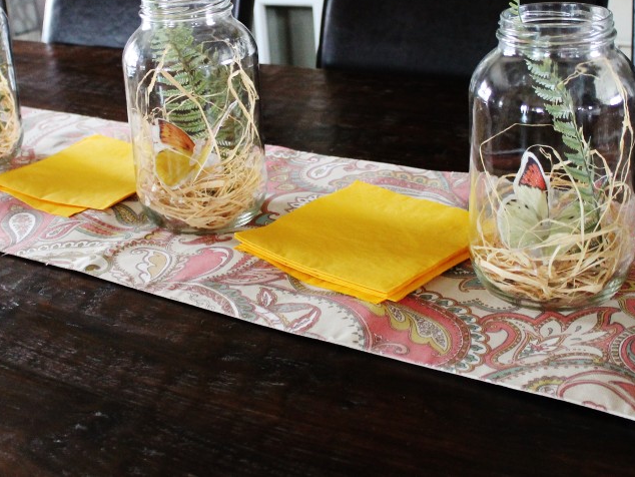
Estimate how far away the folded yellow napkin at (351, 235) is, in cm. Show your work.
Edge pixels: (235, 238), (468, 213)
Physical size ≈ 20.1 cm
Size in pixels = sqrt((468 - 235)^2 + (238 - 213)^2) = 234 px
Focal length ≈ 960 px
Distance = focal length * physical size / size in pixels = 960 * 20.1 / 234 = 82.5 cm
